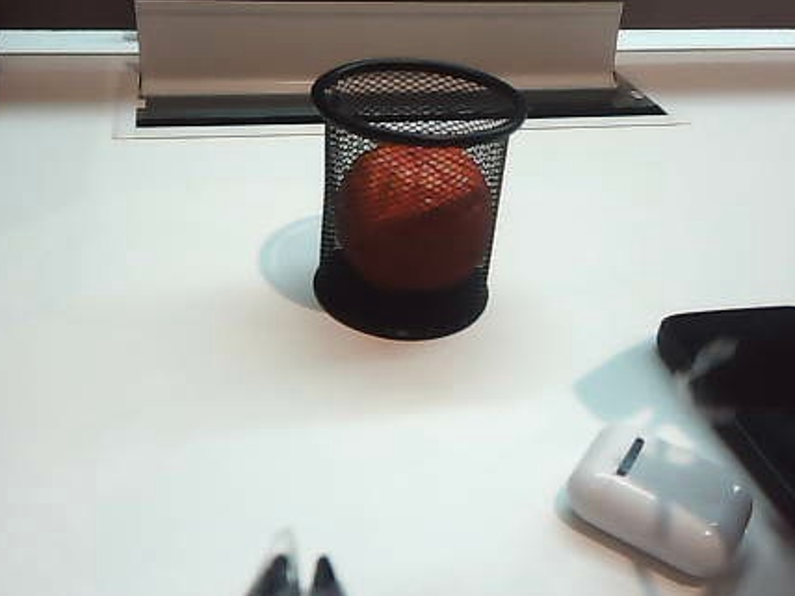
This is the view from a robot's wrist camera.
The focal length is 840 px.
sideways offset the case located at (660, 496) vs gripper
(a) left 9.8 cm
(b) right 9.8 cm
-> (b)
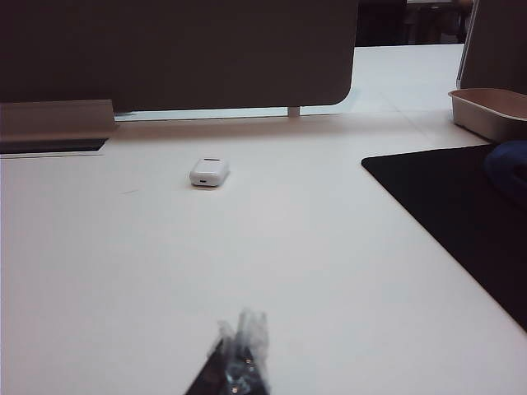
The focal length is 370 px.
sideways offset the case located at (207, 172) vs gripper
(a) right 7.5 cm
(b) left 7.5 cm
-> (b)
